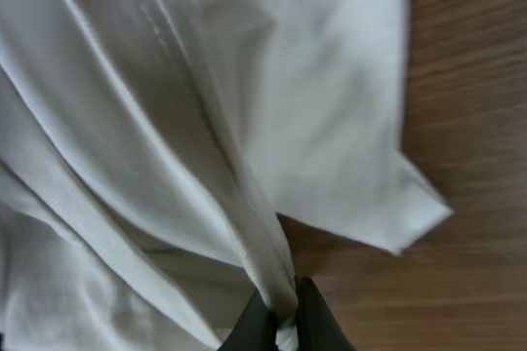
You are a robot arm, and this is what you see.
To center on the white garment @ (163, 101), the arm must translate left.
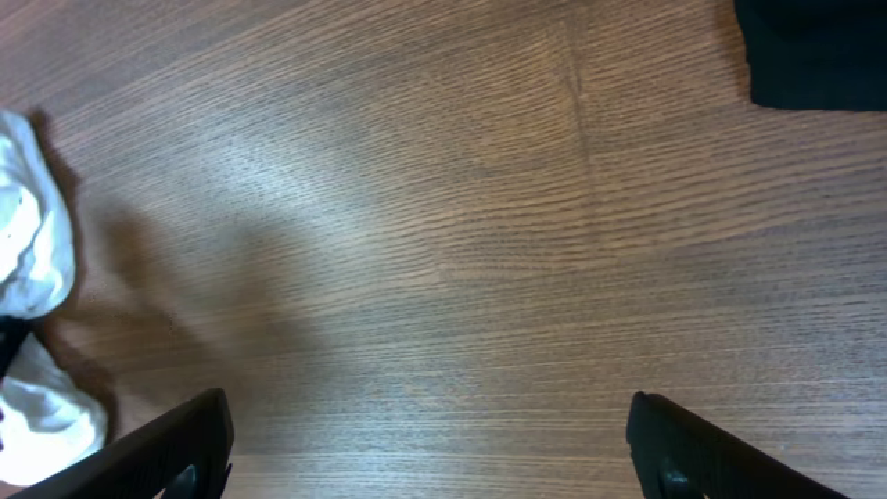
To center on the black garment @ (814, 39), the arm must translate right.
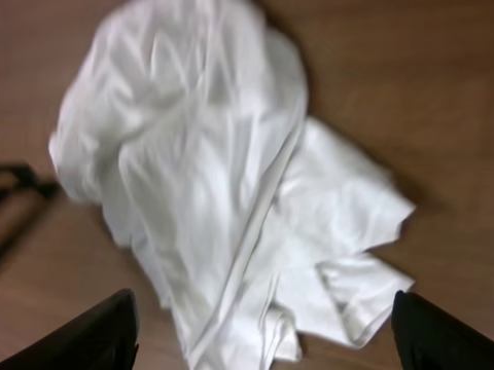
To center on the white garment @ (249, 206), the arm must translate left.
